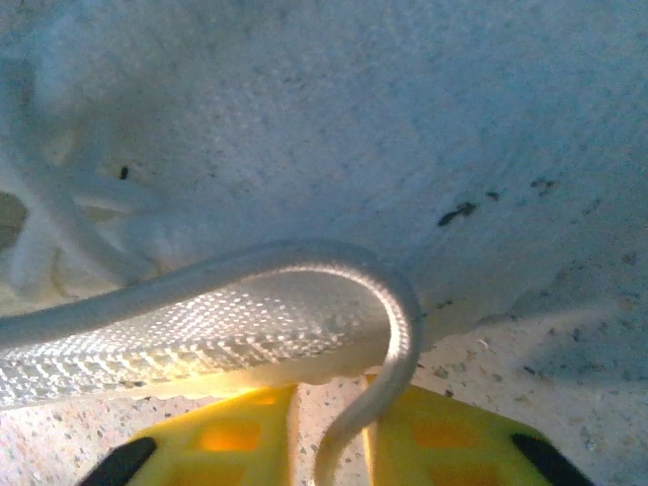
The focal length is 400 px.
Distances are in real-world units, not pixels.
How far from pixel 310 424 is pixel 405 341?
53mm

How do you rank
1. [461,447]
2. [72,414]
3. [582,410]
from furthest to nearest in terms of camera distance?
[72,414], [582,410], [461,447]

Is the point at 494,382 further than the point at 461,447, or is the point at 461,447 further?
the point at 494,382

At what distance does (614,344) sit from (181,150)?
102 millimetres

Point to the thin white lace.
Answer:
(400, 314)

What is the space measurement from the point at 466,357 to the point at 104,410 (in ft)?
0.406

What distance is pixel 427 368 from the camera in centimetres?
9.3

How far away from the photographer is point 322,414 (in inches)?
4.21

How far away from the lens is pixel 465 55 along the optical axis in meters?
0.073

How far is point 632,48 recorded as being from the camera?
0.067m

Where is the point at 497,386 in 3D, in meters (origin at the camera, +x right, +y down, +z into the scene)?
(0.039, 0.031, 0.089)

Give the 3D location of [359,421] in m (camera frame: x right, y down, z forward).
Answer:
(0.007, 0.035, 0.080)

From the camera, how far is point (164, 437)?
0.211ft

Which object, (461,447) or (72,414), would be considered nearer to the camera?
(461,447)

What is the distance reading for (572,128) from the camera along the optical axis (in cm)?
7.2

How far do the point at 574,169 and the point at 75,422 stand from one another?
0.577 ft

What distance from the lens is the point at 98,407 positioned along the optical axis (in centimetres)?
13.9

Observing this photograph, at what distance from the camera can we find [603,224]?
0.244 feet
